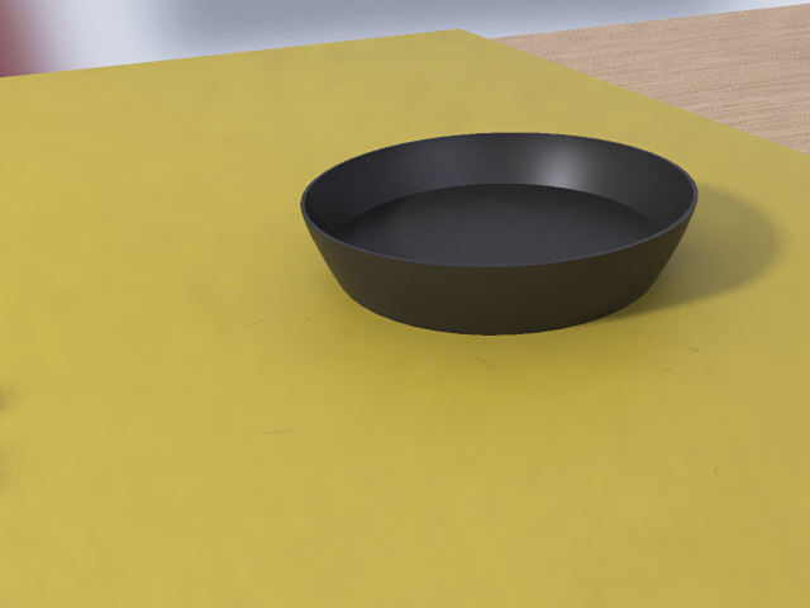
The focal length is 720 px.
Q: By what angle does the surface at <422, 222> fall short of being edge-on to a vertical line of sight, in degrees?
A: 90°
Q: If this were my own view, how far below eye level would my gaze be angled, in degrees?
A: 28°
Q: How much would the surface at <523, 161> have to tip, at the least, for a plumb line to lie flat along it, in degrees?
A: 19°
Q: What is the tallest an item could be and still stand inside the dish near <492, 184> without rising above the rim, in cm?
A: 2.2 cm
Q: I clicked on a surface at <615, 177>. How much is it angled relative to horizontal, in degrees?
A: 70°
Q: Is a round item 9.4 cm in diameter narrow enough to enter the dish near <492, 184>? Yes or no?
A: yes
